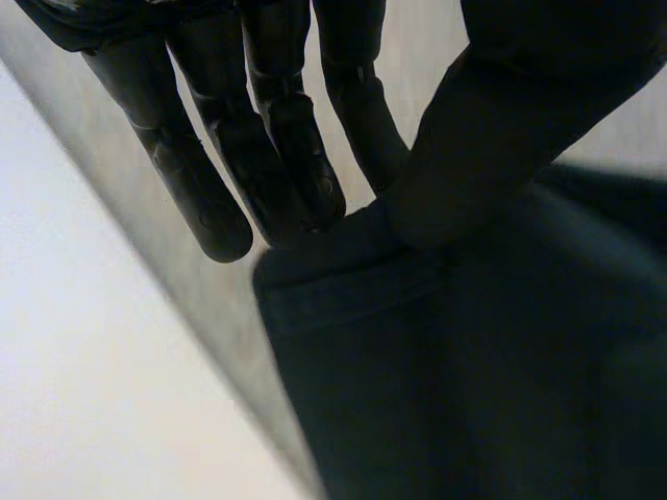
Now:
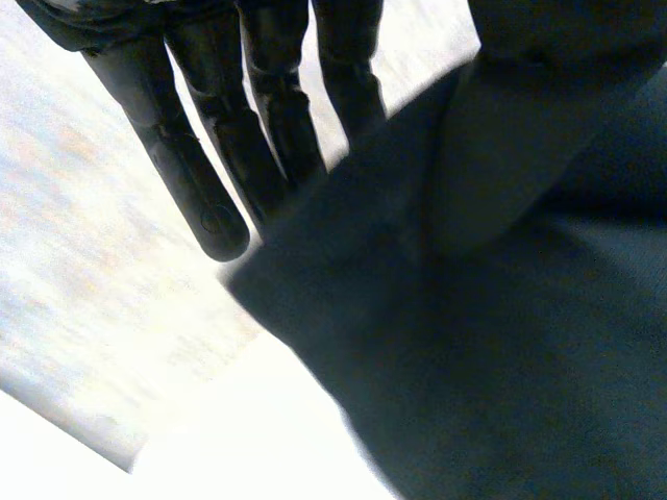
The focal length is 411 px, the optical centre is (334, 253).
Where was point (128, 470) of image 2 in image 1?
out of view
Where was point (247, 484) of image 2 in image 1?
out of view
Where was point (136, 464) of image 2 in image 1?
out of view
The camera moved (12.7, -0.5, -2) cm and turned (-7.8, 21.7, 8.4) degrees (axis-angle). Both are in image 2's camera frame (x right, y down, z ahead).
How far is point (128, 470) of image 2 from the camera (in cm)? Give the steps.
Same point in image 1: out of view, so can't triangulate
Depth: about 65.1 cm
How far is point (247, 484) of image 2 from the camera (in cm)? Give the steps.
Same point in image 1: out of view, so can't triangulate
Depth: about 50.0 cm
